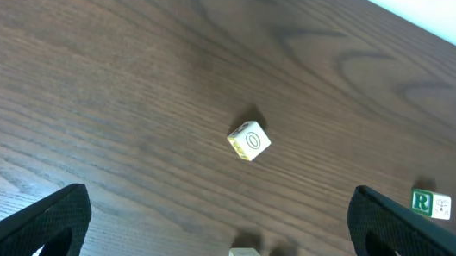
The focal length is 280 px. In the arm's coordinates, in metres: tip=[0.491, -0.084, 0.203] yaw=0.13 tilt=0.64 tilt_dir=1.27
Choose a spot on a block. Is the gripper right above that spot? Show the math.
Block: pixel (432, 203)
Where the gripper would land: (156, 156)
Offset right in the image: about 0.339 m
Offset up in the image: about -0.062 m
Image right, in the arm's axes = (cos(yaw), sin(yaw)) = (cos(0.13), sin(0.13)) = (0.992, 0.130)
Image up, in the arm's axes = (-sin(yaw), cos(yaw)) = (-0.130, 0.992)
Move = offset right * image right + offset up * image up = 0.339 * (0.992, 0.130) + (-0.062) * (-0.130, 0.992) = (0.344, -0.017) m
New position = tip + move = (0.491, -0.084) + (0.344, -0.017) = (0.835, -0.101) m
Distance to move = sqrt(0.344^2 + (-0.017)^2) = 0.344 m
Lined up (within 0.02 m)? 0.344 >= 0.02, so no
